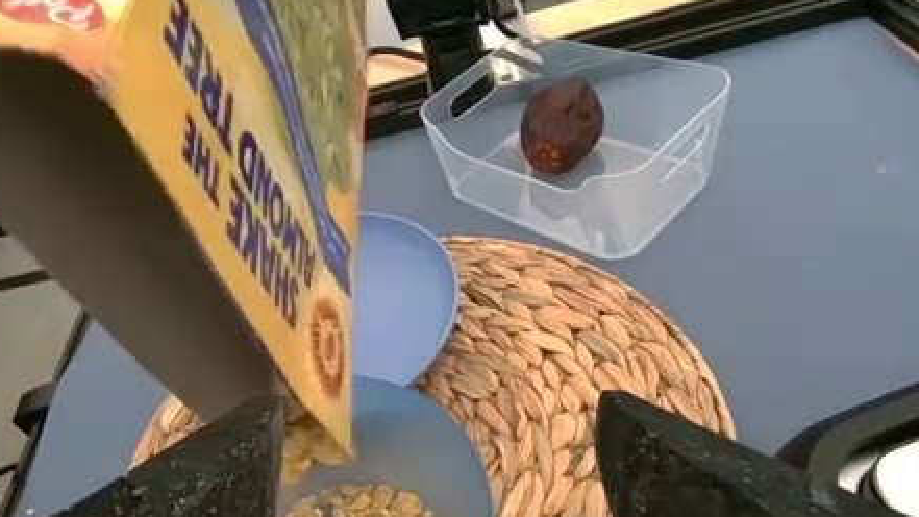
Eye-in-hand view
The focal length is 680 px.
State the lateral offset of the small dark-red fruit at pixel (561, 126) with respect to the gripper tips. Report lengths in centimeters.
right by 13.2
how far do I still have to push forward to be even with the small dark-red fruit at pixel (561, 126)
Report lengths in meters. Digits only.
0.429
